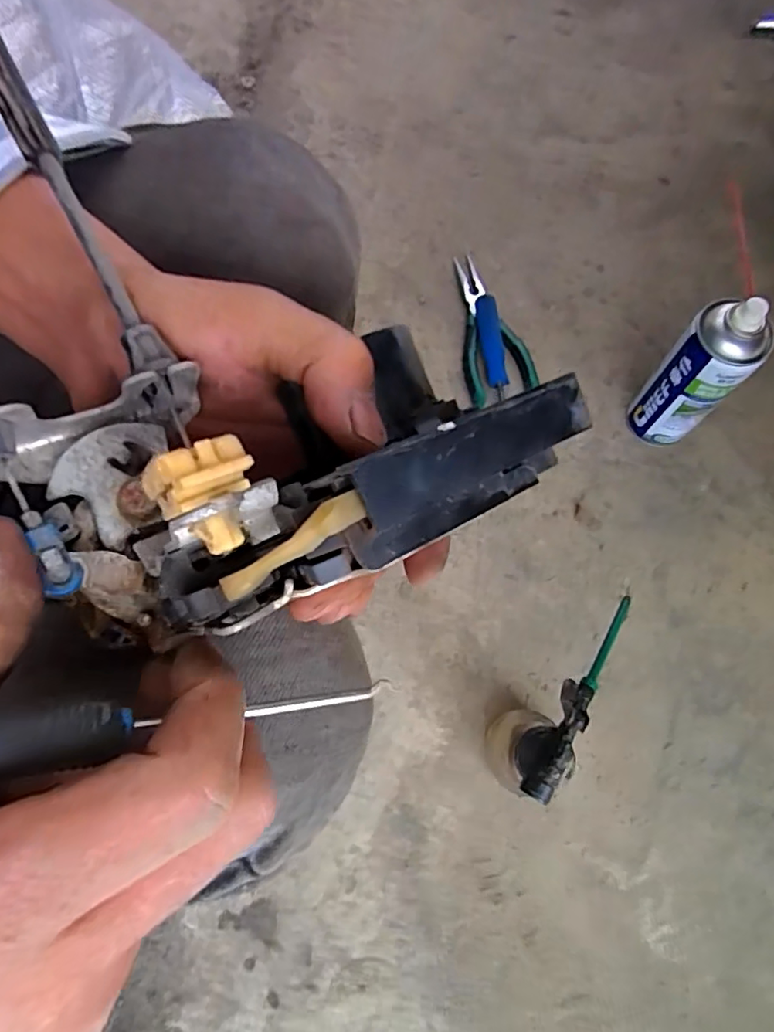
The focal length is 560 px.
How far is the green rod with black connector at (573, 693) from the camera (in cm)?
39.4
